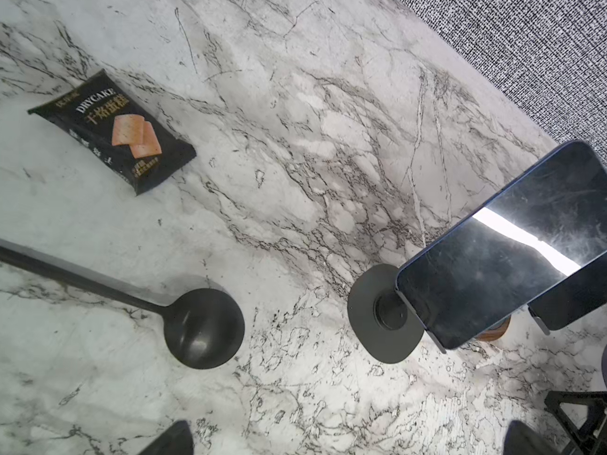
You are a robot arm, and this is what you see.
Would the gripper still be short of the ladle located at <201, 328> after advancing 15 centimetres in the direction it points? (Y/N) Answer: N
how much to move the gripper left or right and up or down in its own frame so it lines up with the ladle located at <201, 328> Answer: left: 8.8 centimetres, down: 3.9 centimetres
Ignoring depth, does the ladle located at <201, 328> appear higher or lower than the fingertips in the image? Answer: higher
